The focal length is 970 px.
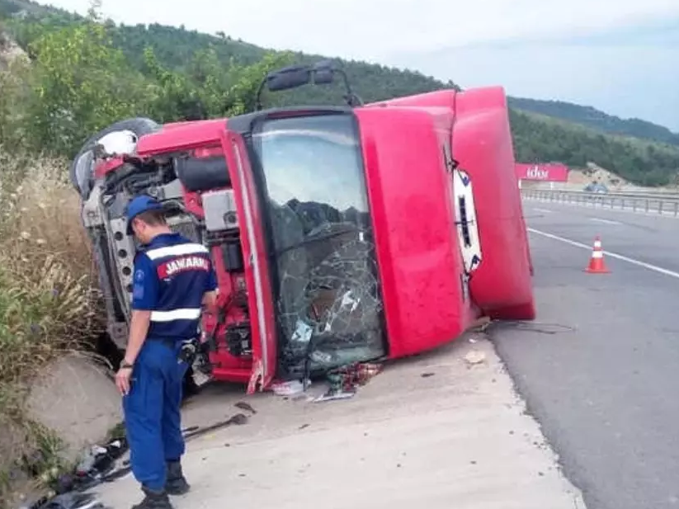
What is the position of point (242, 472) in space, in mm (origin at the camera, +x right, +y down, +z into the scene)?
(-548, 1226, 5449)

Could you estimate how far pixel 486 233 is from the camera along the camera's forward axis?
8181mm

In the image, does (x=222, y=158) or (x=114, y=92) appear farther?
(x=114, y=92)

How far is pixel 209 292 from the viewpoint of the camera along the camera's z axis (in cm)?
516

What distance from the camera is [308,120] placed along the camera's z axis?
7.18 metres

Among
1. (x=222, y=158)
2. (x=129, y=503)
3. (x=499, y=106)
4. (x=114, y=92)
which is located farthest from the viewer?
(x=114, y=92)

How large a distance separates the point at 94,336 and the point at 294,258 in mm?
1921

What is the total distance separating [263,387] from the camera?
22.3 ft

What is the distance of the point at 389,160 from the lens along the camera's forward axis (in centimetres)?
722

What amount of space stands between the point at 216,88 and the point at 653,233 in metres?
10.4

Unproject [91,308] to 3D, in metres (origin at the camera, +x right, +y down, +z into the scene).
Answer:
(-1.97, 0.42, 7.65)

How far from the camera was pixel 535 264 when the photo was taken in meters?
15.1

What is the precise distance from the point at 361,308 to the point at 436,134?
1530 mm

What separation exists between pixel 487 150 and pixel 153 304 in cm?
415

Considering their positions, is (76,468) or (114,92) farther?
(114,92)

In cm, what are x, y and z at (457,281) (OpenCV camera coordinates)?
(91, 21, 747)

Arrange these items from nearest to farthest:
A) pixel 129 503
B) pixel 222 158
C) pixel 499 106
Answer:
pixel 129 503 → pixel 222 158 → pixel 499 106

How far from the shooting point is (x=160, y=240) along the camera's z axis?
4.95 m

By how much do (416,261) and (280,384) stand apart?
1.36 metres

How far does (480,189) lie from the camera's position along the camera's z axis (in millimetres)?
8183

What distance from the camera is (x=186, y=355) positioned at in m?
5.24

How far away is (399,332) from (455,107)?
250 cm

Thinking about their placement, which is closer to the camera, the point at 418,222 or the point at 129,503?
the point at 129,503
